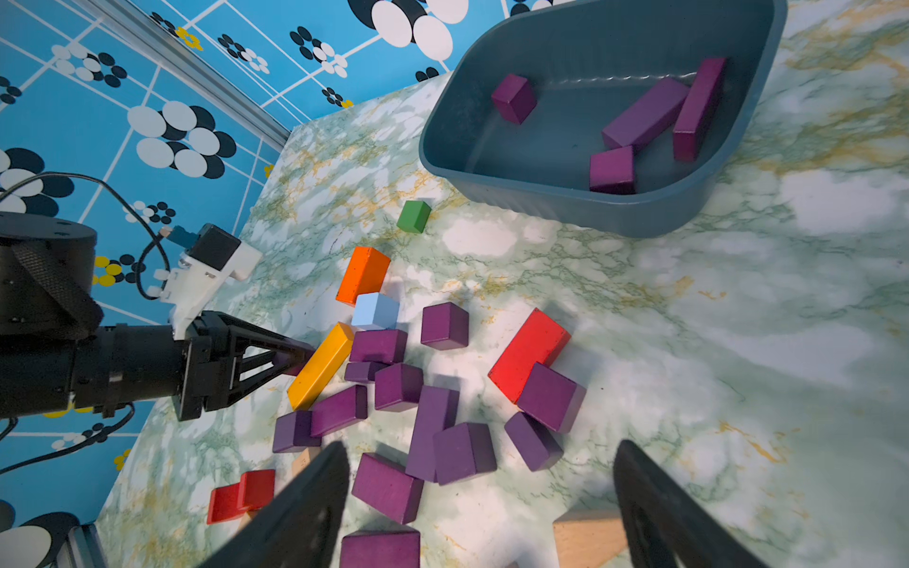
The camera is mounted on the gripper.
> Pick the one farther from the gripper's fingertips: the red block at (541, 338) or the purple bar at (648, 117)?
The purple bar.
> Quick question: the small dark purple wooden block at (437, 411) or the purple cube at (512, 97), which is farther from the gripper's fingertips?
The purple cube.
